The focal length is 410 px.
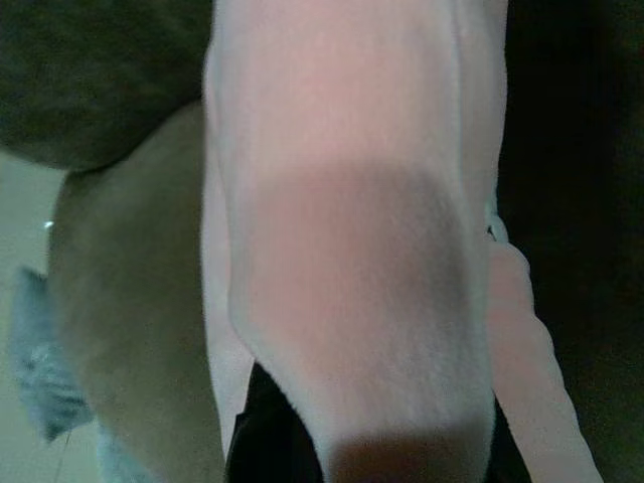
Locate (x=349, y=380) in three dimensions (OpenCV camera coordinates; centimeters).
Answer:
(0.4, 1.9, 5.5)

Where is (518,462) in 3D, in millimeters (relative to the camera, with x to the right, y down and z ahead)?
(28, 33, 59)

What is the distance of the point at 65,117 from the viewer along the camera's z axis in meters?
0.47

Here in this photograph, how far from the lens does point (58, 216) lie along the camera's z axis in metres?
0.57

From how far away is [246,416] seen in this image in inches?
2.34

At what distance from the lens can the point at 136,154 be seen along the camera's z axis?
1.796 feet

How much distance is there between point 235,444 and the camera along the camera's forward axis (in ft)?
0.19

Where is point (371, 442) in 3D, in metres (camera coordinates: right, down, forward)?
(0.006, 0.027, 0.054)

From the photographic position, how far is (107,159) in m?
0.54

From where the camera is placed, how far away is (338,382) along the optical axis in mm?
55

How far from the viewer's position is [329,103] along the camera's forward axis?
0.06 meters

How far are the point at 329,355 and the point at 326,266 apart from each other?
0.01 meters

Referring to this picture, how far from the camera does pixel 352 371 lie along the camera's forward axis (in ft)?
0.18
